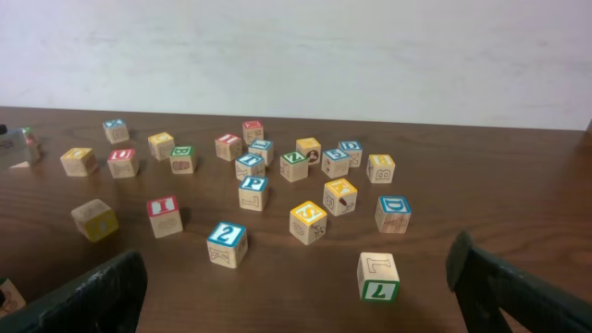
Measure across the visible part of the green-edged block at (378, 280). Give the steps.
True size: about 4.1 cm
Edge pixels: (378, 252), (378, 301)
Size in pixels = 301 - 252 = 49 px
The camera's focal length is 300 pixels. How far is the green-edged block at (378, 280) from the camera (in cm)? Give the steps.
Depth = focal length * true size / size in pixels = 300 * 4.1 / 49 = 25.1 cm
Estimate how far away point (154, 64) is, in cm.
56.9
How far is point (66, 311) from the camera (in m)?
0.061
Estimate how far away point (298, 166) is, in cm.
41.0
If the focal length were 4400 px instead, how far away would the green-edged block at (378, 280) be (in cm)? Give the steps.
Depth = focal length * true size / size in pixels = 4400 * 4.1 / 49 = 368.2 cm
